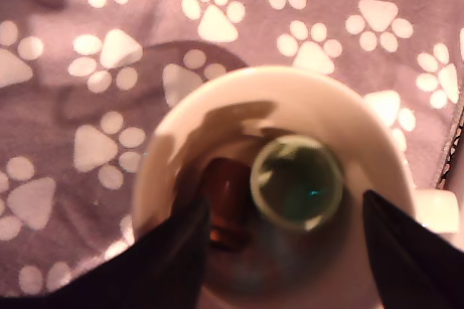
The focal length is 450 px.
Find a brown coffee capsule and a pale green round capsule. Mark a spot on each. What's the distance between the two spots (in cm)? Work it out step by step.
Brown coffee capsule: pixel (227, 198), depth ≈ 17.2 cm
Pale green round capsule: pixel (296, 183), depth ≈ 18.8 cm
Gap across the image ≈ 2.7 cm
Depth gap = 18.8 − 17.2 = 1.6 cm
Straight-line distance = √(gap across the image² + depth gap²) = √(2.7² + 1.6²) = 3.1 cm
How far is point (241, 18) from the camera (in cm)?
22.5
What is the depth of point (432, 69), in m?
0.238
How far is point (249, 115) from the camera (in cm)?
16.8
